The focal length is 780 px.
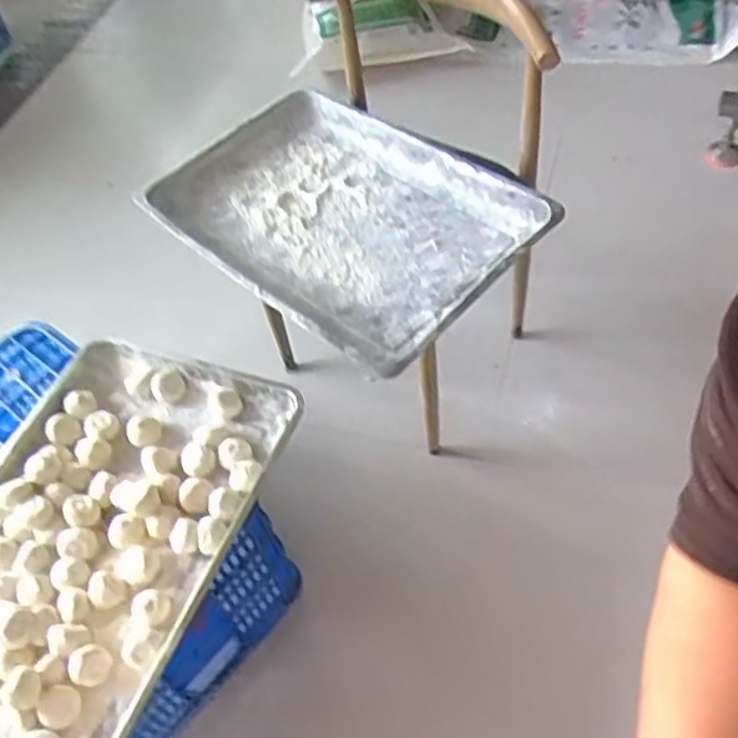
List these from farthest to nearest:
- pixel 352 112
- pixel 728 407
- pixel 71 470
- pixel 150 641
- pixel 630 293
1. pixel 630 293
2. pixel 352 112
3. pixel 71 470
4. pixel 150 641
5. pixel 728 407

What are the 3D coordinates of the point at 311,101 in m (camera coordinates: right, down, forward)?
(-0.096, -0.445, 1.291)

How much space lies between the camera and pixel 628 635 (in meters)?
1.305

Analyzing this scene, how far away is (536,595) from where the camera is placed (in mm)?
1339

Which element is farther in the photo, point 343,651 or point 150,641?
point 343,651

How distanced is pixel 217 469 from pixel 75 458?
221mm

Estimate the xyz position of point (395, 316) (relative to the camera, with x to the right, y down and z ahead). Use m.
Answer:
(0.038, -0.074, 1.087)

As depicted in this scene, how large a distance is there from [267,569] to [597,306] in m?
0.962

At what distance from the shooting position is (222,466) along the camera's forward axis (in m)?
1.083

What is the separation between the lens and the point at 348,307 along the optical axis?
1108mm

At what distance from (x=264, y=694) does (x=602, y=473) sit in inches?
27.45

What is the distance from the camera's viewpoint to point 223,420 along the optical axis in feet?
3.686

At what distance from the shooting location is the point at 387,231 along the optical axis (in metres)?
1.178

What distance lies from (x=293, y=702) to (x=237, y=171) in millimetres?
866

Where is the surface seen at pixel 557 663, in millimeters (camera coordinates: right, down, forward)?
(315, 492, 1293)

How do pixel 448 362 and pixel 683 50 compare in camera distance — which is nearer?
pixel 448 362

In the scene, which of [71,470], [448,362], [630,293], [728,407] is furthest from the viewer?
[630,293]

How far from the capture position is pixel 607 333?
173.2 centimetres

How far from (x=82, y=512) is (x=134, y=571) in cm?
11.5

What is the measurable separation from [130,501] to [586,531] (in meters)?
0.784

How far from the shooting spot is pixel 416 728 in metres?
1.240

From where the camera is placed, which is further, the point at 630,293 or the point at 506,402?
the point at 630,293

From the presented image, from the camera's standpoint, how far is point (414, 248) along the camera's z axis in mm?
1153
